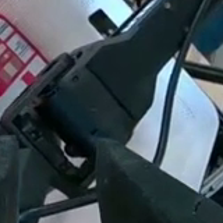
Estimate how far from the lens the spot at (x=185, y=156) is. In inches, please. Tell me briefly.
The spot at (x=185, y=156) appears at a camera distance of 20.3 inches.
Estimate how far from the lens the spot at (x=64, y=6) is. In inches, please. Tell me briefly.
The spot at (x=64, y=6) appears at a camera distance of 20.1 inches.
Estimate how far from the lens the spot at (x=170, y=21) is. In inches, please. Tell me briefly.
The spot at (x=170, y=21) appears at a camera distance of 14.2 inches.
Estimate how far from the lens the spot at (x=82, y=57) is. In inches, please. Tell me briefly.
The spot at (x=82, y=57) appears at a camera distance of 12.8 inches.
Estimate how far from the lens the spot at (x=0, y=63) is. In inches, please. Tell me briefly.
The spot at (x=0, y=63) appears at a camera distance of 20.3 inches.
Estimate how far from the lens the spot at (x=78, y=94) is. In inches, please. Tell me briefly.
The spot at (x=78, y=94) appears at a camera distance of 12.4 inches.
